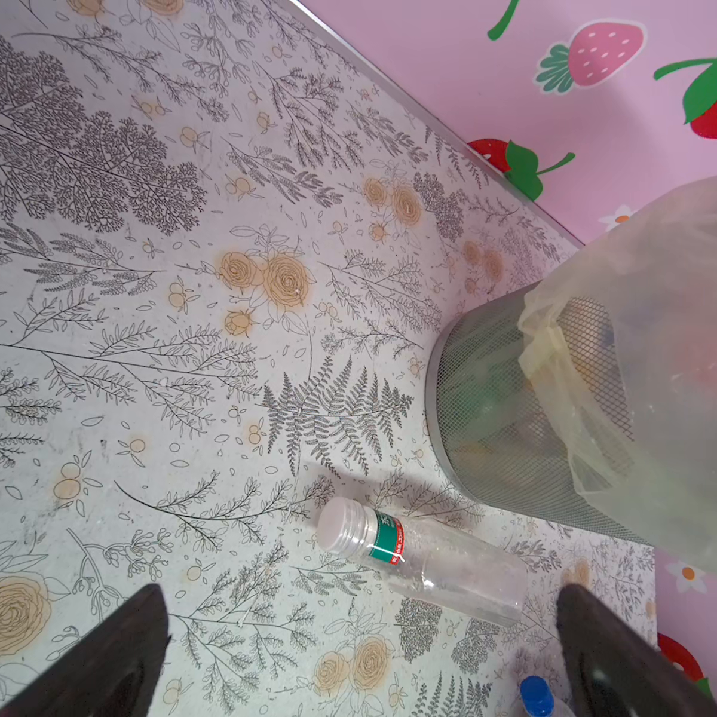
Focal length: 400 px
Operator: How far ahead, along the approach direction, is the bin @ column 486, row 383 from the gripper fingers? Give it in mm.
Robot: 241 millimeters
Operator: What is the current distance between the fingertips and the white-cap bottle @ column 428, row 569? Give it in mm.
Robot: 238 millimeters
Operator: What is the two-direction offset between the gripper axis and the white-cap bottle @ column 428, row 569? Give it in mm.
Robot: 46 millimeters to the right, then 179 millimeters down
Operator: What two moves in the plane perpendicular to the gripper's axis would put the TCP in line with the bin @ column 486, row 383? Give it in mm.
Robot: 101 millimeters to the right, then 76 millimeters down
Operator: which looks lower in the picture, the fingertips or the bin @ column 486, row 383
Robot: the fingertips
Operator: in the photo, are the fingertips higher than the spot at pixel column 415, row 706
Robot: yes
